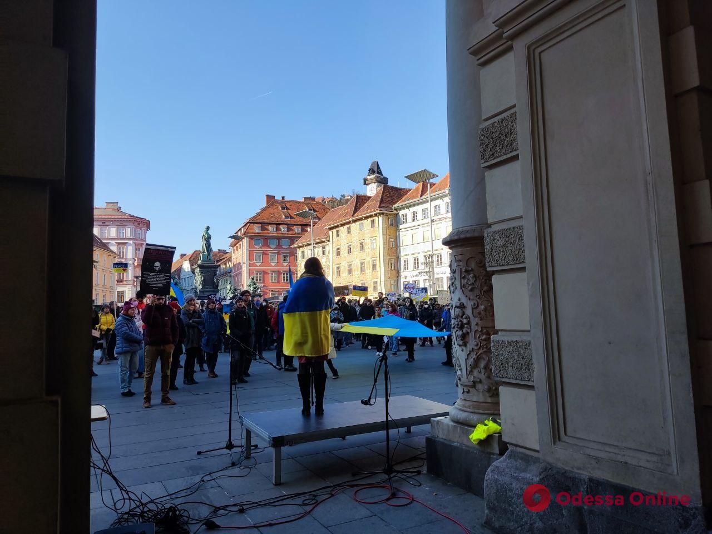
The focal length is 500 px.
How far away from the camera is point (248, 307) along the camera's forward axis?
47.6 feet

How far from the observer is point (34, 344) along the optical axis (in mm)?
1468

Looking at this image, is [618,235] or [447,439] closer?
[618,235]

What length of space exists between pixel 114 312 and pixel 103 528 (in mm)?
16194

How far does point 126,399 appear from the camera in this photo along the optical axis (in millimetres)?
9641

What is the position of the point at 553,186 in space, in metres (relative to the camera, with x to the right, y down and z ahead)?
(1.29, -0.53, 3.24)

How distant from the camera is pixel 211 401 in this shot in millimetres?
9219

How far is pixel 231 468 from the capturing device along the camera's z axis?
5.17 metres

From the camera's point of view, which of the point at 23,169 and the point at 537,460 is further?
the point at 537,460

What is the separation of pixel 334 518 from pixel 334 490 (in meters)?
0.60

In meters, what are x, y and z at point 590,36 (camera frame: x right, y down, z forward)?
(1.43, -1.40, 3.01)

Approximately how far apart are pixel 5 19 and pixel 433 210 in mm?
59243

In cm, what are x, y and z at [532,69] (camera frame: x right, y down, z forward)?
(121, -135, 338)

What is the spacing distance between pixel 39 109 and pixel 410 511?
3674mm

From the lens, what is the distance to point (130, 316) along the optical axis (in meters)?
10.5

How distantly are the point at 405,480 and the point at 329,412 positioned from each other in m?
1.29

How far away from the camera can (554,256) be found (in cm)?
323

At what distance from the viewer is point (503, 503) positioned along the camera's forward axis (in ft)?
11.3

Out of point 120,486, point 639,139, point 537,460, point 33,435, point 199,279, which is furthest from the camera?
point 199,279

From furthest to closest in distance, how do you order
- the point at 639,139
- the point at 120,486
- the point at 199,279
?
the point at 199,279
the point at 120,486
the point at 639,139

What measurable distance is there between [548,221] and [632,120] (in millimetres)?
771

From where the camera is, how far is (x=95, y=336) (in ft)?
34.5
